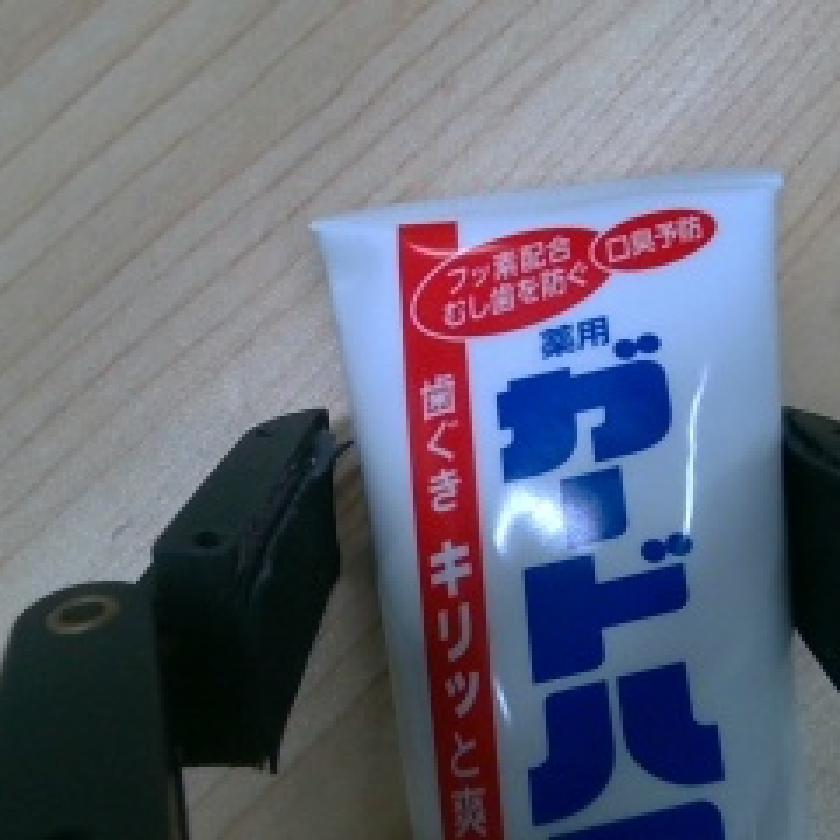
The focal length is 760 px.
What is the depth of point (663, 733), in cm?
7.7
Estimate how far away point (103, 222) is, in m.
0.11
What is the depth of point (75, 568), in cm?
10.8
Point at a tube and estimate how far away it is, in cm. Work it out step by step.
Pixel: (582, 526)
Edge pixels: (374, 521), (783, 505)
Apparent size = sqrt((783 - 374)**2 + (521 - 505)**2) = 409 px
Actual size ~ 4.5 cm
Depth = focal length * actual size / apparent size = 760 * 4.5 / 409 = 8.4 cm
